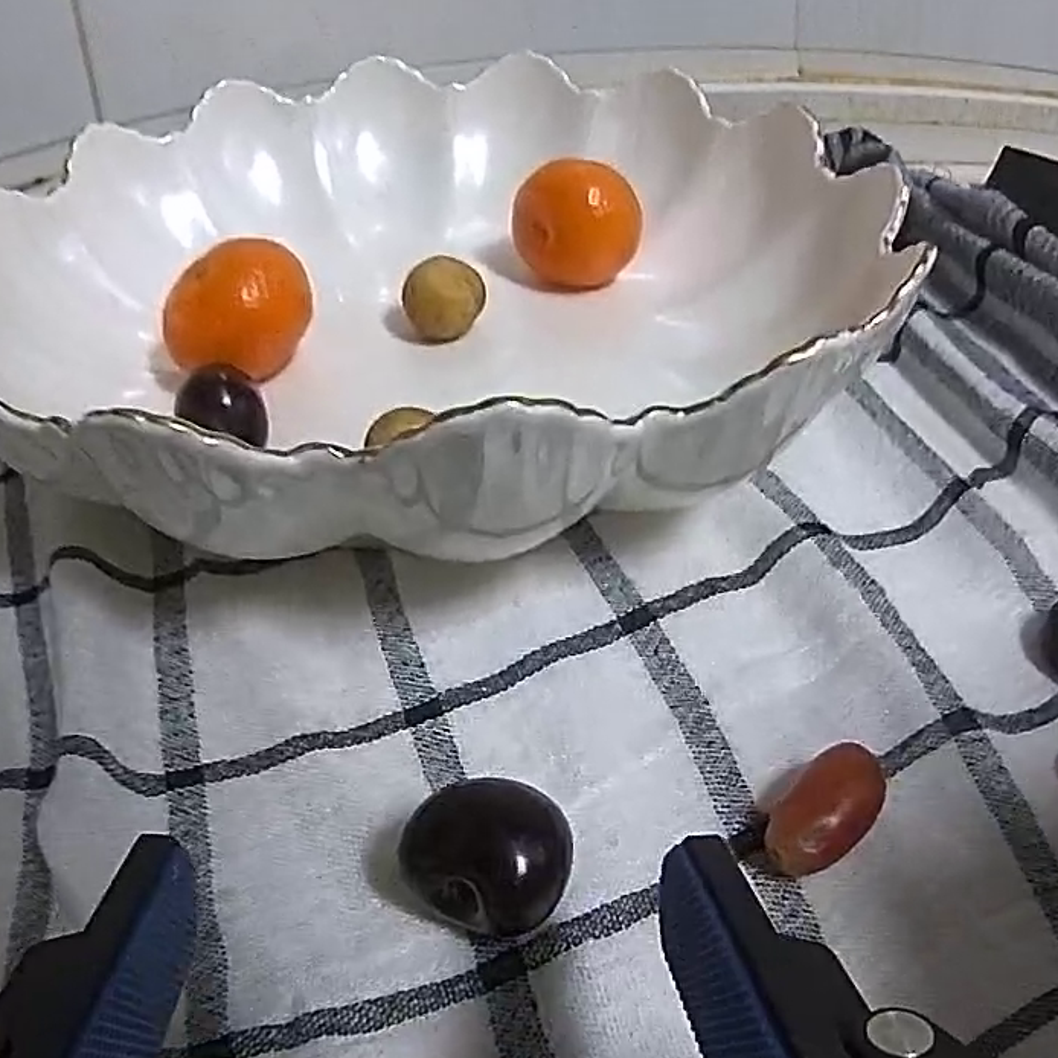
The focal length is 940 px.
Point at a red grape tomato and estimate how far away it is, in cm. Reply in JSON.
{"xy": [823, 807], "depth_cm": 15.6}
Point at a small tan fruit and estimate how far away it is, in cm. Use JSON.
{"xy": [442, 301], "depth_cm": 27.4}
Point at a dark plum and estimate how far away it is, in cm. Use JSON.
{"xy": [485, 857], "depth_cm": 14.7}
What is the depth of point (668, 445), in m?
0.168
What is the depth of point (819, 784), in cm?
16.0
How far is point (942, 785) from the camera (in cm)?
16.6
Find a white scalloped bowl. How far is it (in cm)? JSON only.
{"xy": [744, 430], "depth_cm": 17.0}
